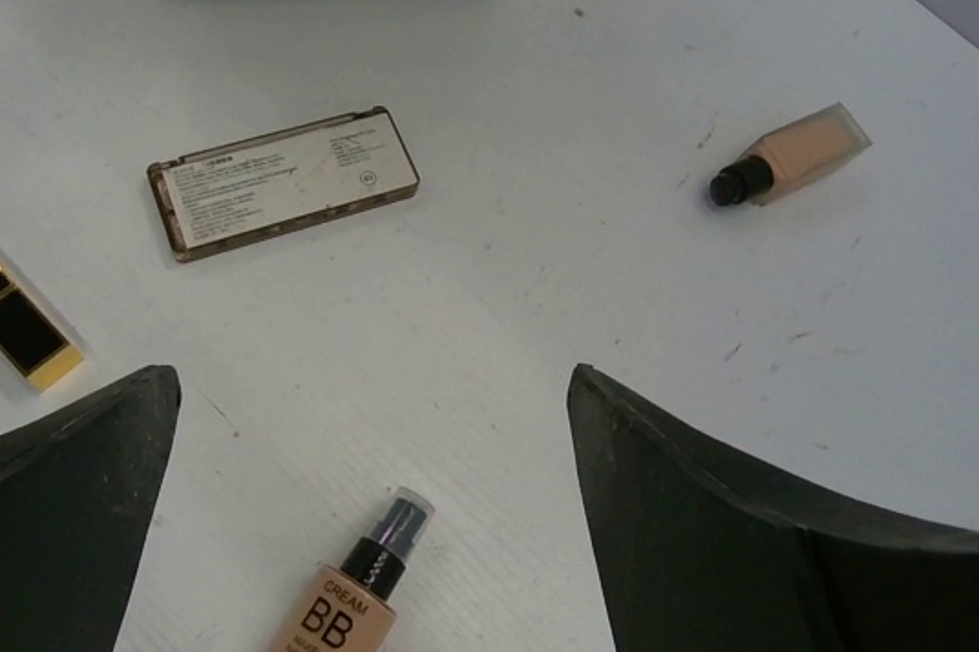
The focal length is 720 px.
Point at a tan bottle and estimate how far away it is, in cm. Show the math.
Position in the image: (322, 651)
Edges: (313, 583), (387, 630)
Apparent size = √((387 - 313)² + (630 - 583)²) = 88 px
Real size ≈ 3.3 cm
Distance = focal length · real size / apparent size = 720 · 3.3 / 88 = 27.0 cm
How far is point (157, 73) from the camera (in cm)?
38.2
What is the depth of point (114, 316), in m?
0.331
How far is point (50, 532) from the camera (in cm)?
9.7
